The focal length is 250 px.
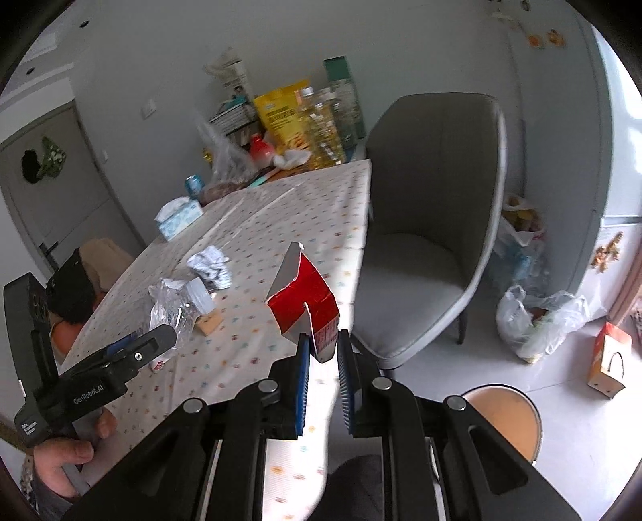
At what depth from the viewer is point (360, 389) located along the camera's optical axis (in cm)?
7.5

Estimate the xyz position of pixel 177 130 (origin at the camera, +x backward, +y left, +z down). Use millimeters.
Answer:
(-1010, 782, -789)

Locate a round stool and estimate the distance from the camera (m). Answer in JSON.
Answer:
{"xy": [502, 421], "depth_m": 0.381}

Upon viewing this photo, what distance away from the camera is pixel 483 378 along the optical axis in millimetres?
718

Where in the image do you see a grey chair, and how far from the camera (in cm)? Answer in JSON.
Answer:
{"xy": [433, 225], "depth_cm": 69.8}

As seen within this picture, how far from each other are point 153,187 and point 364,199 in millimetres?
1556

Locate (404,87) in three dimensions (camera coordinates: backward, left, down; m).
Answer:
(-0.718, -0.325, -0.732)

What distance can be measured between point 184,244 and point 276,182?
11.47 inches

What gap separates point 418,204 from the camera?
706 mm

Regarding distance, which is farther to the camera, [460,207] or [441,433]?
[460,207]

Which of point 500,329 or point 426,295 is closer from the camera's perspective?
point 426,295

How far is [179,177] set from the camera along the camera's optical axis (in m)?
1.225

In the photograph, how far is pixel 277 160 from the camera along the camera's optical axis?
0.793 meters

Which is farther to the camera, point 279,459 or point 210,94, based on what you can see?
point 210,94

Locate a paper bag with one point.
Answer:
(608,360)

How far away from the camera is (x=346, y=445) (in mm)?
720

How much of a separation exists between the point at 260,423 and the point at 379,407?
0.121 feet

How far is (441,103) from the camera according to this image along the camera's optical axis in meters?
0.512

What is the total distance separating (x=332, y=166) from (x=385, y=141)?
0.726 ft

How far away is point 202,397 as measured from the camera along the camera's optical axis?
20.3 cm
